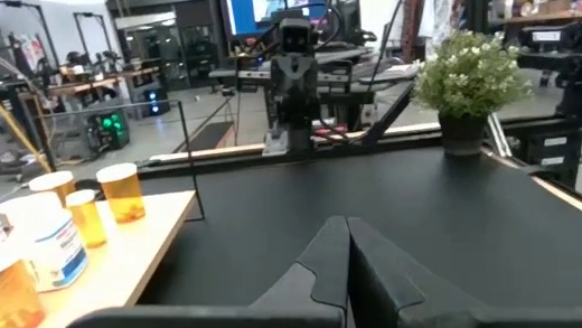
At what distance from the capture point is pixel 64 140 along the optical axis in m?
4.287

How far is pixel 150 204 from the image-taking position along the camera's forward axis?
0.519 meters

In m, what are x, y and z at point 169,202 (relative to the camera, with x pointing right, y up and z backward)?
(-0.171, -0.054, -0.520)

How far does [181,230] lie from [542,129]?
72.8 cm

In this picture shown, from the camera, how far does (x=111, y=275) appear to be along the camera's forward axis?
0.357 m

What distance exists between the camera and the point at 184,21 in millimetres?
4837

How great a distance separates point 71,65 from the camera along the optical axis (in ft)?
15.356

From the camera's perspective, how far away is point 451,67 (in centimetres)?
58.5

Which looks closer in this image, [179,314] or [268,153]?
[179,314]

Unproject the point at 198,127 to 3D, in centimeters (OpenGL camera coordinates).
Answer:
(-114.2, 45.7, -458.8)

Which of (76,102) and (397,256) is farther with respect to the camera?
(76,102)

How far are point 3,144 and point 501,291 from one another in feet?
16.732

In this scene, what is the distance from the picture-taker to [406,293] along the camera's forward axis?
0.061 meters

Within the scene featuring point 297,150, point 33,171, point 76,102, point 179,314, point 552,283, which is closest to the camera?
point 179,314

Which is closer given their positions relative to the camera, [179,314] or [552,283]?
[179,314]

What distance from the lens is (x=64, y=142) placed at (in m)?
4.289

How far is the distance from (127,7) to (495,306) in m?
5.478

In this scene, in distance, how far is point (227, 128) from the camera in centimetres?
444.6

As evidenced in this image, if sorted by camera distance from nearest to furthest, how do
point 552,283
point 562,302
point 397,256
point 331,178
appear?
1. point 397,256
2. point 562,302
3. point 552,283
4. point 331,178

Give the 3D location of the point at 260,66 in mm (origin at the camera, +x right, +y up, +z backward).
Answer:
(-52, 165, -626)

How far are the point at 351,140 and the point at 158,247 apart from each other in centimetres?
46.4

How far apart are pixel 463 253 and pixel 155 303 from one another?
1.105ft

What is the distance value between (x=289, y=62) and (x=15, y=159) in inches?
185.47
